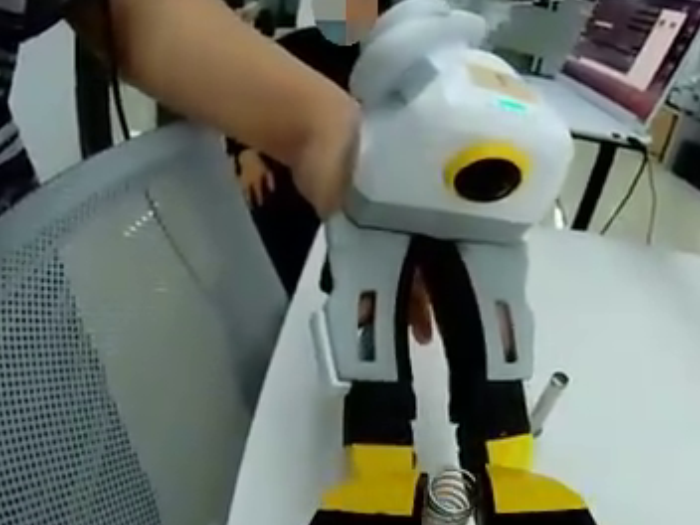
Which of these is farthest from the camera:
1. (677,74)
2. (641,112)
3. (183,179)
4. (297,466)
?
(641,112)

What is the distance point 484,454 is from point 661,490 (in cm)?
20.2

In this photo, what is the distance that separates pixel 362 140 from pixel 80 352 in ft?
0.570

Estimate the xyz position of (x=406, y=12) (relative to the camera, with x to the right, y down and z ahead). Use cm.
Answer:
(1.5, -8.4, 12.3)

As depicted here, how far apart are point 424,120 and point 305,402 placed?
0.724 ft

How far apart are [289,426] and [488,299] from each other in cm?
17.0

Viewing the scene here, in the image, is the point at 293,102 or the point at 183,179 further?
the point at 183,179

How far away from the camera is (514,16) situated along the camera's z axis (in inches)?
178.21

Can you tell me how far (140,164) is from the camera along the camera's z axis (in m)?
0.238

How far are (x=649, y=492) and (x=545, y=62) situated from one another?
5678mm

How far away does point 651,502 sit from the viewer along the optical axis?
198 mm

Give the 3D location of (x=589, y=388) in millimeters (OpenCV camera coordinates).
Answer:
(192, 103, 292)

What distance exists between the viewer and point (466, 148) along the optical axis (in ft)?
0.388

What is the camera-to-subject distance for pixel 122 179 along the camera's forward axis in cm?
22.5

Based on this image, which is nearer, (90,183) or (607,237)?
(90,183)

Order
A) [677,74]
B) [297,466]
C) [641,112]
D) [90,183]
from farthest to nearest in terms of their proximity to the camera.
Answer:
1. [641,112]
2. [677,74]
3. [297,466]
4. [90,183]

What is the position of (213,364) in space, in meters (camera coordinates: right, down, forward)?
(-0.096, 0.068, 0.274)

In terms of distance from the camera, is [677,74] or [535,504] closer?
[535,504]

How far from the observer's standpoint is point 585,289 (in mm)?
412

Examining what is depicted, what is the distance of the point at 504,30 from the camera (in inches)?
182.13

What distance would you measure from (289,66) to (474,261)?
148mm

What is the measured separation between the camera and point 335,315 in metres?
0.148

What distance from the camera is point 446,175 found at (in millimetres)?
127
